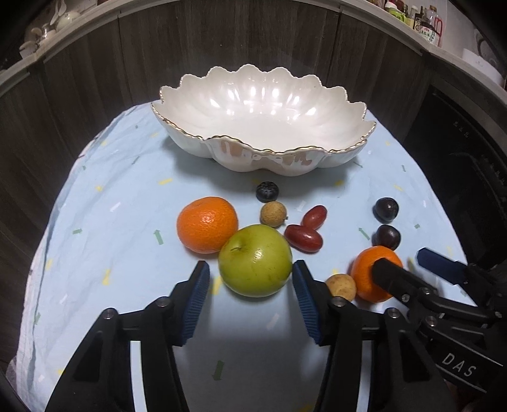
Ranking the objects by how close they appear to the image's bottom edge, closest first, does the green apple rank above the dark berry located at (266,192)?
yes
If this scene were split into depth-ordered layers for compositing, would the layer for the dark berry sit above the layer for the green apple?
no
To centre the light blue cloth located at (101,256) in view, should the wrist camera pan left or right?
left
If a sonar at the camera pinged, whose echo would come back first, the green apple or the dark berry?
the green apple
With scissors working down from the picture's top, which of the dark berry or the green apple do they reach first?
the dark berry
